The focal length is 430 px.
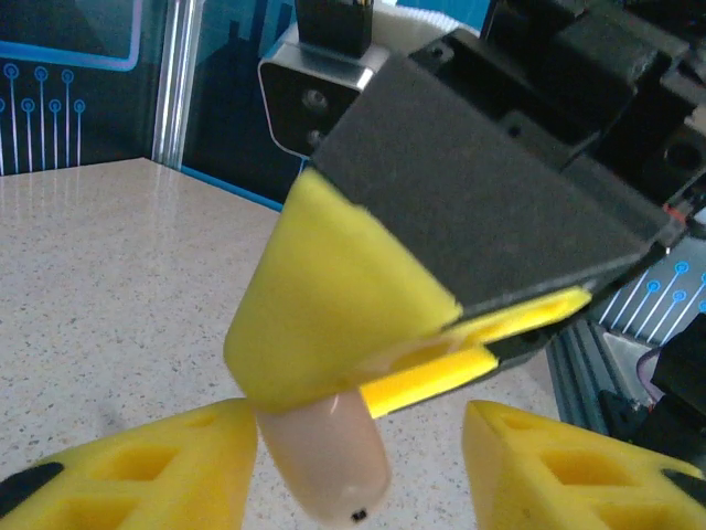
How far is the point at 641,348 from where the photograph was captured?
0.625 meters

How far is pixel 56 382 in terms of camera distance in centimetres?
28.8

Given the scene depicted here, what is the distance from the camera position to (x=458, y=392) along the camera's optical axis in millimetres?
408

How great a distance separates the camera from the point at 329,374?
0.067 metres

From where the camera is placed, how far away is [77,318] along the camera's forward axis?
349 mm

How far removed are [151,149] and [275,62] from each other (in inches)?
28.73

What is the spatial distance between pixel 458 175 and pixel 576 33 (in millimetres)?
42

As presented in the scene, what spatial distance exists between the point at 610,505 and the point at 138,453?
0.069 metres

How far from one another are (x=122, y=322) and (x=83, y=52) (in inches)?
17.25

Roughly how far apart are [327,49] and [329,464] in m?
0.119

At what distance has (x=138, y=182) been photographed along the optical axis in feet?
2.105

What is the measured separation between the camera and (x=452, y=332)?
6.4 centimetres

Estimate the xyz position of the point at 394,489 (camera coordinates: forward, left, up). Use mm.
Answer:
(290, -28, -153)

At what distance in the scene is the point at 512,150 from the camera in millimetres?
69

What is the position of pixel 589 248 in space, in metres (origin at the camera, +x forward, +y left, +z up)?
(0.061, -0.034, 0.002)

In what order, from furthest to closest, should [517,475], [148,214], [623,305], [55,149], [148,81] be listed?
1. [148,81]
2. [623,305]
3. [55,149]
4. [148,214]
5. [517,475]

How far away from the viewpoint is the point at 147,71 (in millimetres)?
691

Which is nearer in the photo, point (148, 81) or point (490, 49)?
point (490, 49)

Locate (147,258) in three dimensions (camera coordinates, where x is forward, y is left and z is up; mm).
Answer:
(460, 222, 6)

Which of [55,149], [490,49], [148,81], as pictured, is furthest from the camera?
[148,81]

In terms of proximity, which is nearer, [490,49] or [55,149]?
[490,49]

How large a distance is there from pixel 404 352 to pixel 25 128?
66.8 centimetres

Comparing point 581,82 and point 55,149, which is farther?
point 55,149
